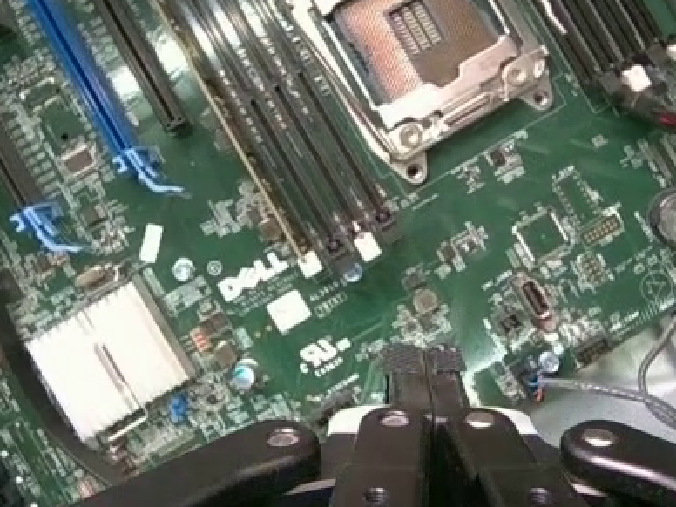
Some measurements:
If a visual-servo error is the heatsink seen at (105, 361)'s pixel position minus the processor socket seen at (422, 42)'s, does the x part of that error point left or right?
left
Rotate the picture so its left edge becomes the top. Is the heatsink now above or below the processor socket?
above
